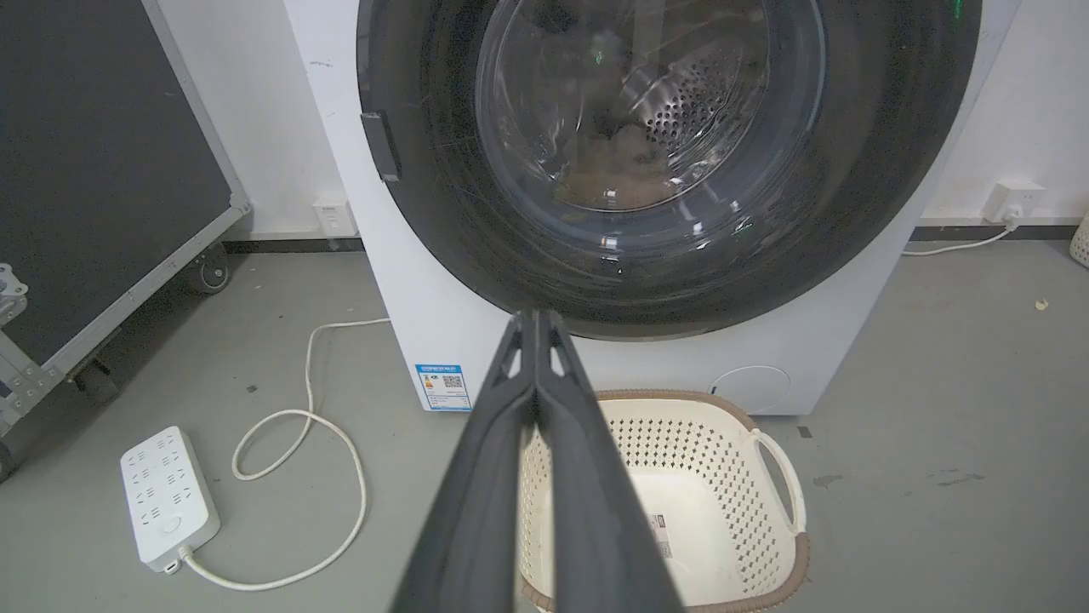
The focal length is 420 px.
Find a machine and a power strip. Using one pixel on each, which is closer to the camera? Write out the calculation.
Machine: pixel (644, 164), depth ≈ 44.3 cm
Power strip: pixel (172, 512), depth ≈ 57.7 cm
Depths: 44.3 < 57.7
Answer: machine
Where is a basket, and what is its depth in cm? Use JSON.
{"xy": [727, 535], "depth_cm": 51.8}
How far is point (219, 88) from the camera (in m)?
0.922
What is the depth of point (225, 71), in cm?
89.6
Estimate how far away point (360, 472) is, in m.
0.636
